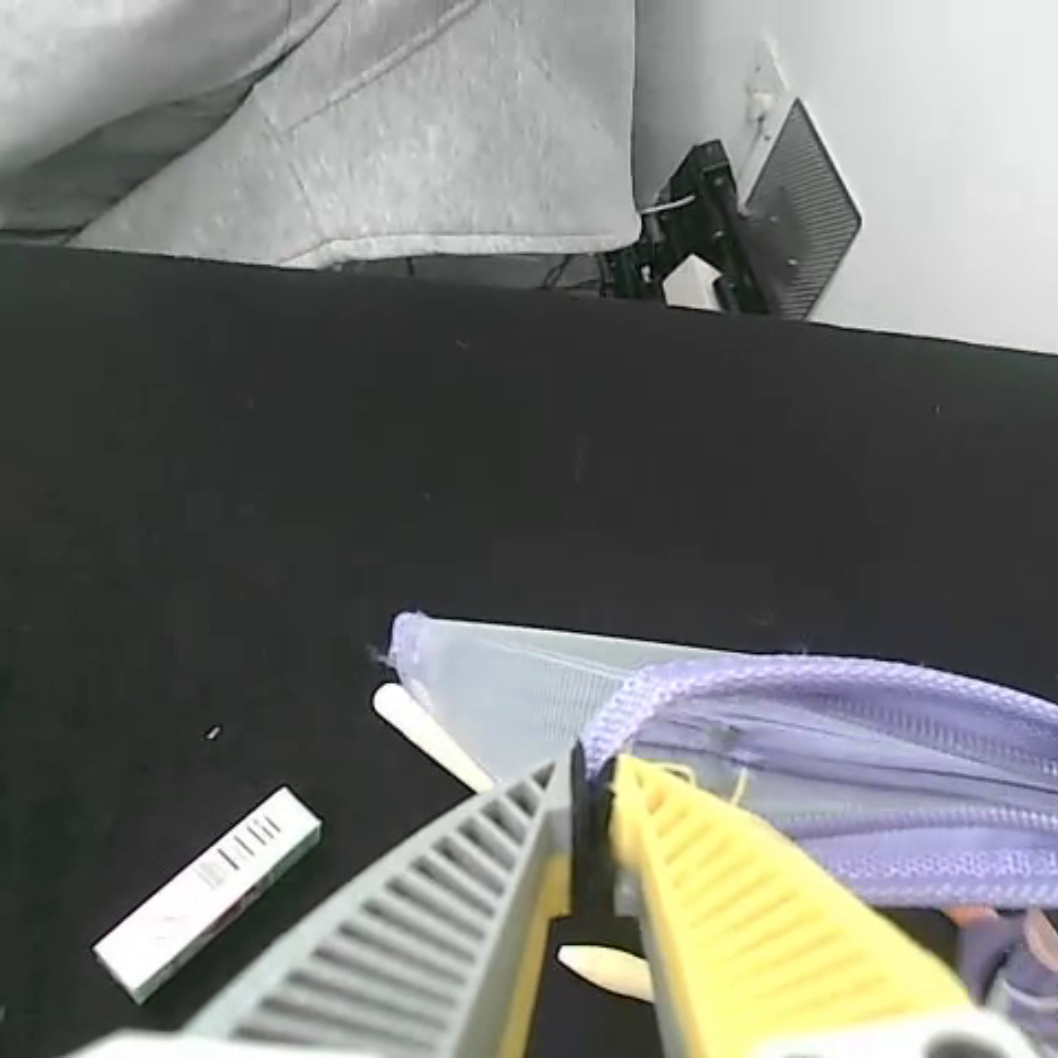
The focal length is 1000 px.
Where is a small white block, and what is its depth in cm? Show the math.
Location: (208, 889)
Edge pixels: (186, 866), (234, 918)
Size in pixels = sqrt((234 - 186)^2 + (918 - 866)^2) = 71 px
Actual size: about 1.9 cm
Depth = focal length * actual size / size in pixels = 1000 * 1.9 / 71 = 26.8 cm
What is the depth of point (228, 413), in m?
0.363
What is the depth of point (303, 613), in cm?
33.2
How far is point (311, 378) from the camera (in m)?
0.382
